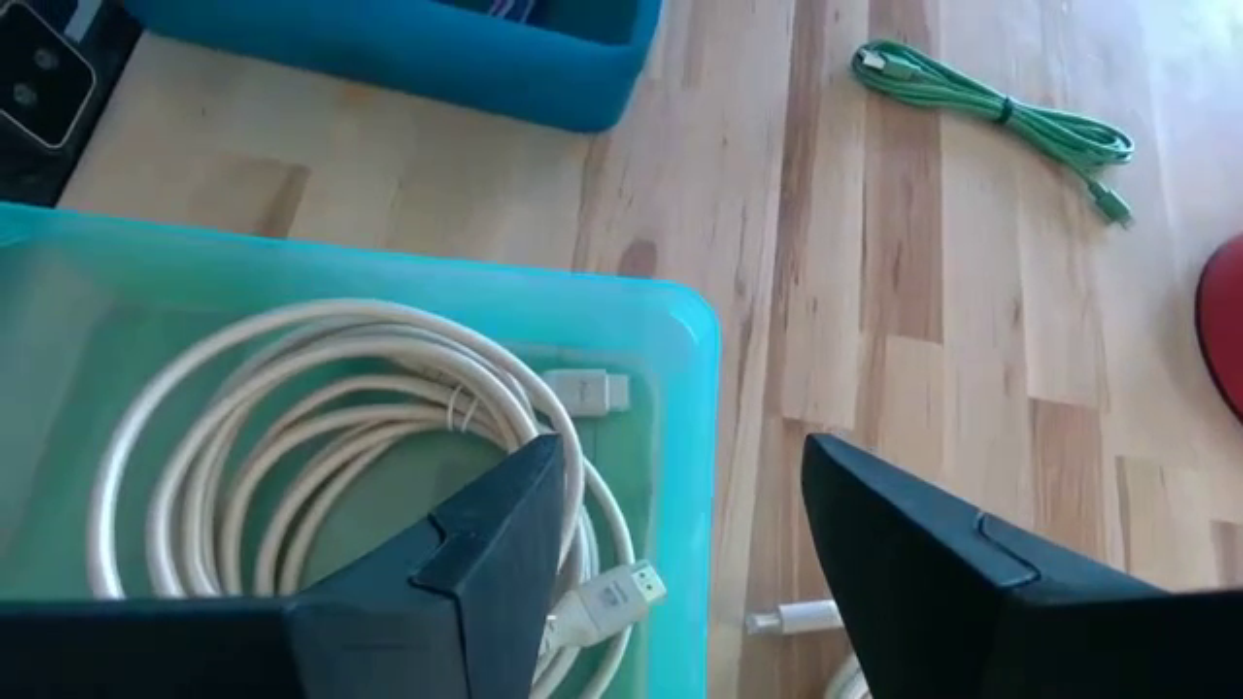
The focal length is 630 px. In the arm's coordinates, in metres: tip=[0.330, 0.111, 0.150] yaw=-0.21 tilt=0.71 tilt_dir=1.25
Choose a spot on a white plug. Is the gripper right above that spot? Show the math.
White plug: pixel (606, 604)
Going straight down, the gripper lands at: (628, 527)
Error right in the image ≈ -0.009 m
Error up in the image ≈ -0.028 m
Image right, in the arm's axes = (cos(yaw), sin(yaw)) = (cos(-0.21), sin(-0.21)) = (0.978, -0.208)
Image up, in the arm's axes = (-sin(yaw), cos(yaw)) = (0.208, 0.978)
Move = error right × image right + error up × image up = -0.009 × (0.978, -0.208) + (-0.028) × (0.208, 0.978) = (-0.015, -0.026) m
Target = tip + move = (0.330, 0.111) + (-0.015, -0.026) = (0.315, 0.085) m
Length of the move = √((-0.015)² + (-0.026)²) = 0.030 m
Lined up (within 0.02 m)? 0.030 ≥ 0.02, so no
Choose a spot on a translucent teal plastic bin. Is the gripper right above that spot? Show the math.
Translucent teal plastic bin: pixel (119, 288)
Going straight down, the gripper lands at: (628, 527)
Error right in the image ≈ -0.213 m
Error up in the image ≈ 0.095 m
Image right, in the arm's axes = (cos(yaw), sin(yaw)) = (cos(-0.21), sin(-0.21)) = (0.978, -0.208)
Image up, in the arm's axes = (-sin(yaw), cos(yaw)) = (0.208, 0.978)
Move = error right × image right + error up × image up = -0.213 × (0.978, -0.208) + 0.095 × (0.208, 0.978) = (-0.189, 0.137) m
Target = tip + move = (0.330, 0.111) + (-0.189, 0.137) = (0.141, 0.248) m
Length of the move = √((-0.189)² + 0.137²) = 0.233 m
Lined up (within 0.02 m)? 0.233 ≥ 0.02, so no
